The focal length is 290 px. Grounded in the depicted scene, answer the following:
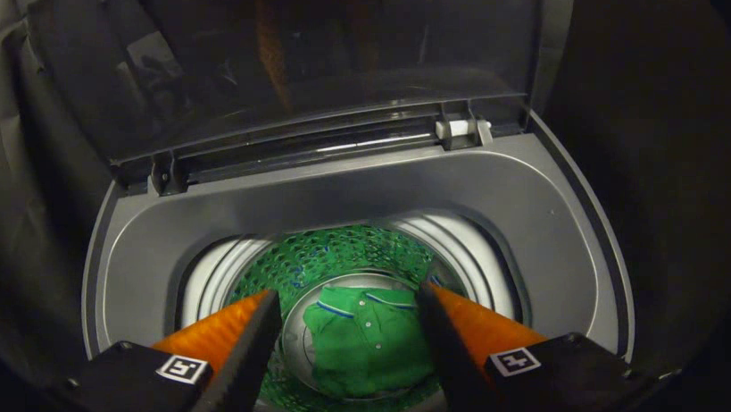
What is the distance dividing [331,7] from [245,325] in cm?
23.7

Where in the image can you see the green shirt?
(368,348)

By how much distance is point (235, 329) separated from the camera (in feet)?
0.354

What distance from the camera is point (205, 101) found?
8.46 inches

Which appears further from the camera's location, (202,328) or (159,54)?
(159,54)

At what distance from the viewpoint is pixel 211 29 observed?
0.159 metres

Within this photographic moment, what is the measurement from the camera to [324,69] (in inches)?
8.16

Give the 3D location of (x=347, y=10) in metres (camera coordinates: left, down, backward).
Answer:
(0.011, -0.164, -0.164)

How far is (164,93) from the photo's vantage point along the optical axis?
0.198 meters

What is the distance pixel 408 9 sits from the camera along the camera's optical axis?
0.166m

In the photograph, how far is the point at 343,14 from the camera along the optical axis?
167 mm

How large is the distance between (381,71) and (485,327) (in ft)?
0.724

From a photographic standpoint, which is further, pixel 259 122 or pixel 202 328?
pixel 259 122

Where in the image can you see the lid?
(303, 17)

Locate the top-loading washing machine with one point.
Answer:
(357, 187)

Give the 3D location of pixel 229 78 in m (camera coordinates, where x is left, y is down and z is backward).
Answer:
(0.115, -0.122, -0.201)

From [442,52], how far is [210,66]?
0.198 meters

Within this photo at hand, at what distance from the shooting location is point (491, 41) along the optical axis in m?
0.191

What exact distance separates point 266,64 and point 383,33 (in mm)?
99
